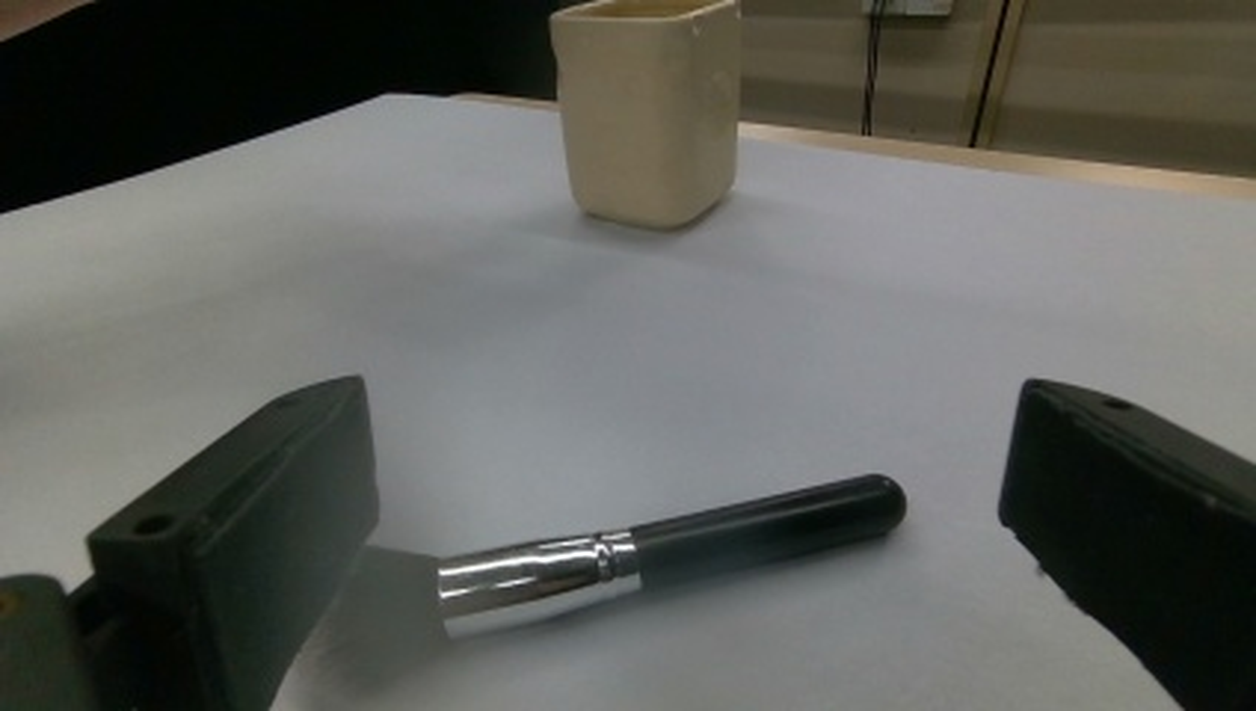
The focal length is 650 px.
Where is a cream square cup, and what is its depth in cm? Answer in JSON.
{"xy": [647, 51], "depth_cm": 30.1}
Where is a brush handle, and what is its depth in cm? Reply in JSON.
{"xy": [783, 525], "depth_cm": 17.6}
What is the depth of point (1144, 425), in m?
0.076
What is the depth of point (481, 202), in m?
0.420
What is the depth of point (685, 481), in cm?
21.0
